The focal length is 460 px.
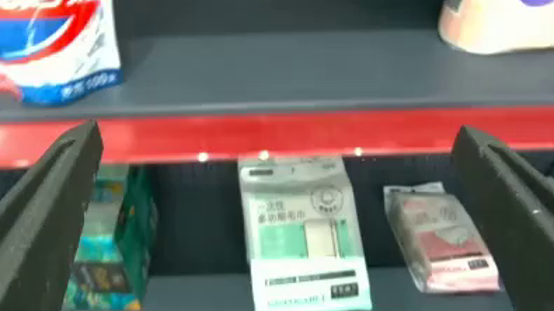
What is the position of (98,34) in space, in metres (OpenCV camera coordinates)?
(-0.154, -0.104, 0.387)

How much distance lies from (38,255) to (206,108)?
1.019 feet

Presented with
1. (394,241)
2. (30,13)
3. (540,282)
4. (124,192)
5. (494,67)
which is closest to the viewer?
(540,282)

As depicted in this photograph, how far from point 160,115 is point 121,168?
279mm

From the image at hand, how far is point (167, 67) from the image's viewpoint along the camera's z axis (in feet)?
1.45

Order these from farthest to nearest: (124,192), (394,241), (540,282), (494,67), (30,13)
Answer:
(394,241) → (124,192) → (494,67) → (30,13) → (540,282)

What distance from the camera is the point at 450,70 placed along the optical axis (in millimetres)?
438

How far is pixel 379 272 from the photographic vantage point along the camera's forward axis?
0.73 meters

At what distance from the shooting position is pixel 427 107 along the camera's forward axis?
1.310 ft

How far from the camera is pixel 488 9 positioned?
0.44 metres

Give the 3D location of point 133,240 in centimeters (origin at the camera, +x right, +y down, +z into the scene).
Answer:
(-21.0, 12.5, 65.6)

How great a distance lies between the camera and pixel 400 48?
47.3cm

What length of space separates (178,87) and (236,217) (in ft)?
1.47

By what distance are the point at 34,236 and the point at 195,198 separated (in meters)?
0.77

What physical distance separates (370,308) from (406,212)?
0.20 meters

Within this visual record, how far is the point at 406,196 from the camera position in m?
0.83

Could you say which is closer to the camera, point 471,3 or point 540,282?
point 540,282

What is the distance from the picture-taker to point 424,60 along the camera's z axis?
1.486 feet

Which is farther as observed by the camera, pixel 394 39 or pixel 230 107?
pixel 394 39

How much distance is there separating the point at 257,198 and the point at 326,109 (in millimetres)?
337

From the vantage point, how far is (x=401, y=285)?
72.0cm

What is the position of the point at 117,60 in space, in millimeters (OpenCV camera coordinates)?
(-147, -86, 411)

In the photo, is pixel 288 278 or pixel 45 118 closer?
pixel 45 118
